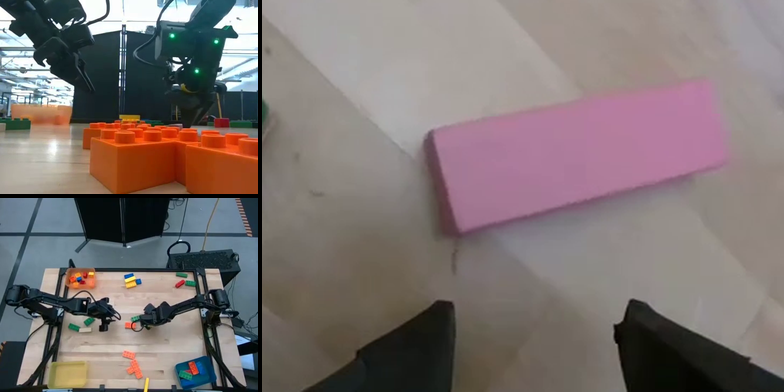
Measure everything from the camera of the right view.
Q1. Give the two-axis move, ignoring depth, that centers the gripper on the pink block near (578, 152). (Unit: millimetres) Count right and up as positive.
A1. [+9, +36]

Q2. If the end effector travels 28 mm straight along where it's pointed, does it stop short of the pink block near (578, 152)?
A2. No.

